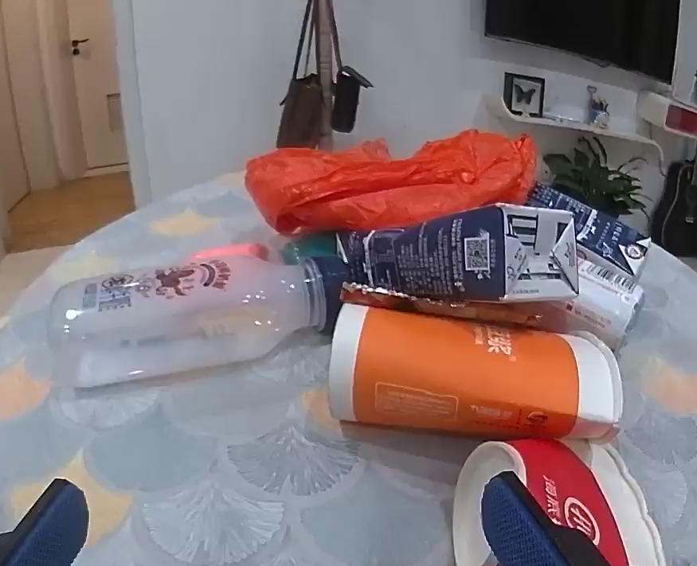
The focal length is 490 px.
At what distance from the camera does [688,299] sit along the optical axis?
33.2 centimetres

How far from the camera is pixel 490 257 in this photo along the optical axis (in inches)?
7.34

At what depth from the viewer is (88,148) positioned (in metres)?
2.80

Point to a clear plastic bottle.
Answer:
(190, 317)

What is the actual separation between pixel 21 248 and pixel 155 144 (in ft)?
3.19

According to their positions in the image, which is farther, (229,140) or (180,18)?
(229,140)

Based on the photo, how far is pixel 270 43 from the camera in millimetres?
1521

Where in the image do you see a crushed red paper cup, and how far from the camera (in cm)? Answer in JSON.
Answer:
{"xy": [566, 503], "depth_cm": 14.2}

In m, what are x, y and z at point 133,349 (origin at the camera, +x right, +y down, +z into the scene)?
(-0.105, 0.031, 0.223)

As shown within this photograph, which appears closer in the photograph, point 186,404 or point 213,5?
point 186,404

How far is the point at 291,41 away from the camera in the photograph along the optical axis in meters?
1.53

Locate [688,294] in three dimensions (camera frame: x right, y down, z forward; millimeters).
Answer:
(286, -1, 338)

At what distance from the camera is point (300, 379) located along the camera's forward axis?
0.24m

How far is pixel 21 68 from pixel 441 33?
2.37m

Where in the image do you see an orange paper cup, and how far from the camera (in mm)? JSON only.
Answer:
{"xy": [477, 384], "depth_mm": 178}

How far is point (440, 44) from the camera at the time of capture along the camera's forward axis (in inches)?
64.58

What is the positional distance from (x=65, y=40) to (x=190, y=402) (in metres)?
3.20

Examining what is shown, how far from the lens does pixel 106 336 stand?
8.44 inches

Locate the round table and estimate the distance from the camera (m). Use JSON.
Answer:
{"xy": [255, 536], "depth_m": 0.167}

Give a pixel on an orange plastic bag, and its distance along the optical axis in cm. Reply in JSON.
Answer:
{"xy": [389, 177], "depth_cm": 27.5}

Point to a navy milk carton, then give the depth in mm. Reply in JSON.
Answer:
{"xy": [462, 257], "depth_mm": 197}

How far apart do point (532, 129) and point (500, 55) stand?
0.35 metres

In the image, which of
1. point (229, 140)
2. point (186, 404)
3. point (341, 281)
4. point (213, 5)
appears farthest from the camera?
point (229, 140)
